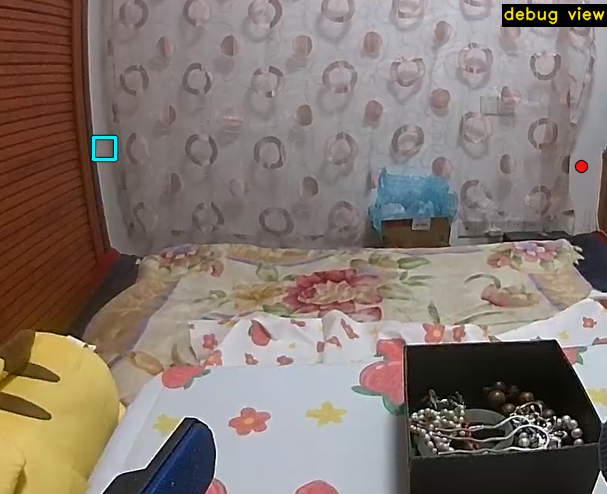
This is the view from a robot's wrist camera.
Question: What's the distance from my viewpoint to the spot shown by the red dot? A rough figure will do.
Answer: 2.1 m

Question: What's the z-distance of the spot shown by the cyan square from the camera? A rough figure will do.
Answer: 2.2 m

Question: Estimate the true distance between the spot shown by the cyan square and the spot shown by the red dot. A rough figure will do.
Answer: 2.3 m

